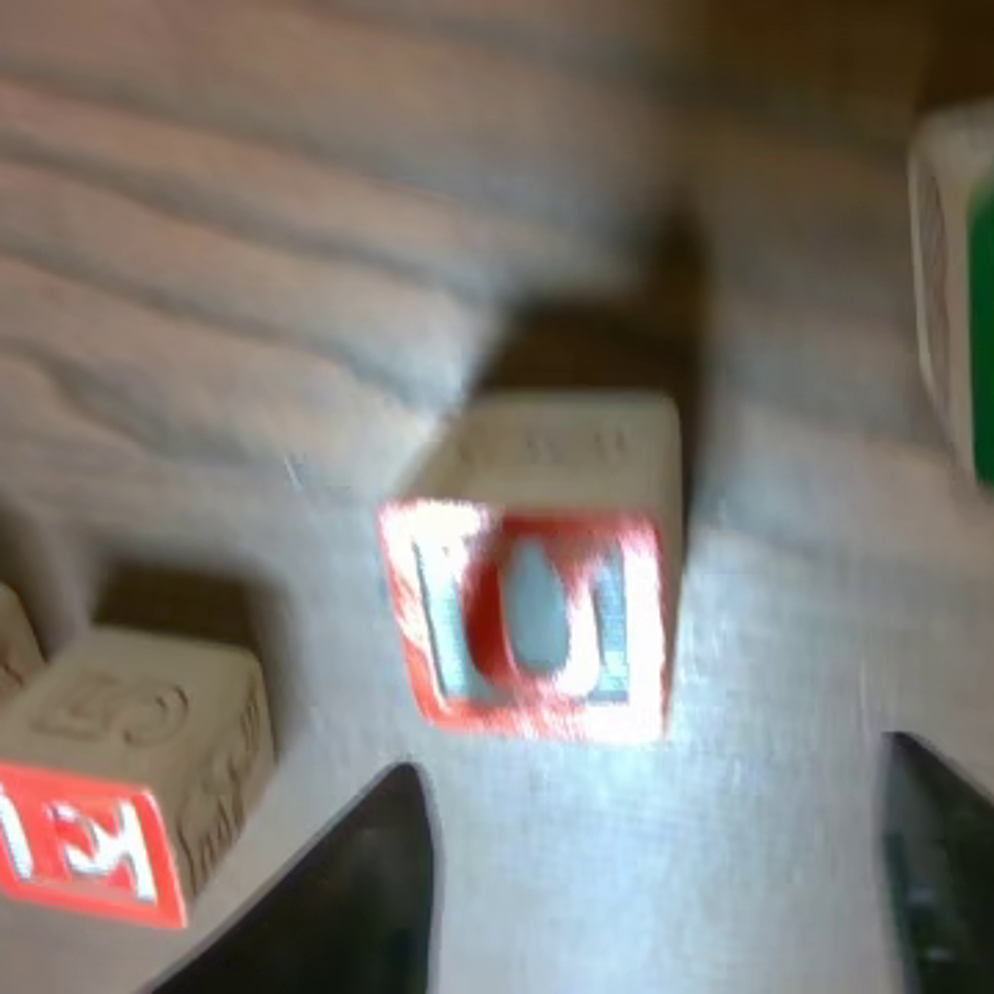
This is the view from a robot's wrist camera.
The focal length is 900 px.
Prompt: Current distance from fingertips to the cube @ (x=114, y=777), in cm? Number only.
Response: 7.5

